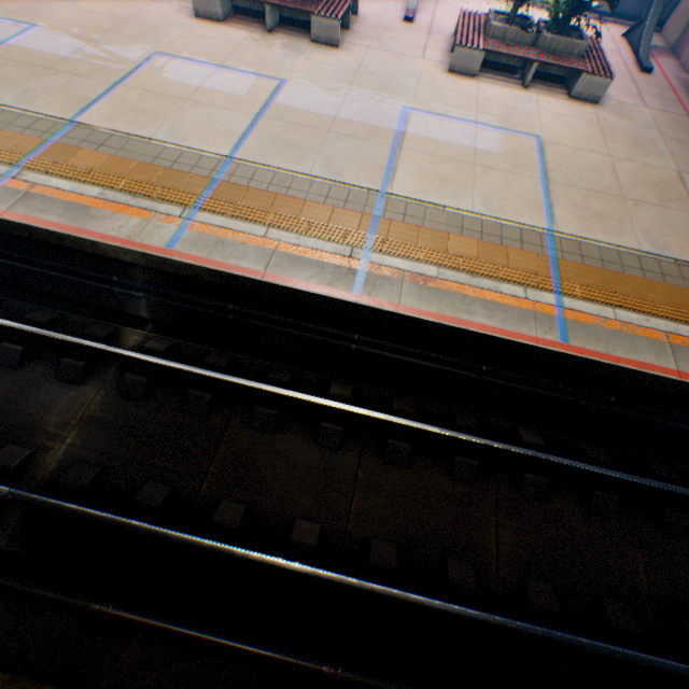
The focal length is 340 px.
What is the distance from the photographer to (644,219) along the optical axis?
6555 mm

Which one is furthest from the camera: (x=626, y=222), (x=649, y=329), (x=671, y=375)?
(x=626, y=222)

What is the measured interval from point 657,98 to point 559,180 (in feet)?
19.9

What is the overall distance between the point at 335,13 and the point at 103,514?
38.2ft

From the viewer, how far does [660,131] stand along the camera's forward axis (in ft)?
27.8

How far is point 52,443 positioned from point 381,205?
20.2ft

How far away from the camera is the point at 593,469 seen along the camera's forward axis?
192 inches

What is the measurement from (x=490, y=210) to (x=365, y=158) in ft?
8.40

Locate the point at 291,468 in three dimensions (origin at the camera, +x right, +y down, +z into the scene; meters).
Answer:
(-0.75, 1.75, 4.85)

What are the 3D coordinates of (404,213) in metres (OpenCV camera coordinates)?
(1.04, -2.28, 5.99)

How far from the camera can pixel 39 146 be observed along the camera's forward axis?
594 cm

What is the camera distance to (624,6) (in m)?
12.0

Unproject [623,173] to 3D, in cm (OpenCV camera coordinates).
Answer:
(593, -362, 731)

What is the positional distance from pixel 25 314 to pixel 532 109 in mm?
11496

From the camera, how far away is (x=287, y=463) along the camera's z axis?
4883 millimetres

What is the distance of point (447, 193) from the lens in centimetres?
637

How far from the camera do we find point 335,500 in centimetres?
470

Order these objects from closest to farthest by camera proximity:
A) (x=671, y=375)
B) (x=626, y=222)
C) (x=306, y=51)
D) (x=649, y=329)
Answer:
1. (x=671, y=375)
2. (x=649, y=329)
3. (x=626, y=222)
4. (x=306, y=51)

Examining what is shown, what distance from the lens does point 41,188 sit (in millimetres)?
5457

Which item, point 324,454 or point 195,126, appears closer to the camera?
point 324,454

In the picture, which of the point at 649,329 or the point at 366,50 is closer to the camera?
the point at 649,329

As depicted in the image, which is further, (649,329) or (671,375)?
(649,329)

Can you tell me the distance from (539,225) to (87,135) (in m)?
8.31
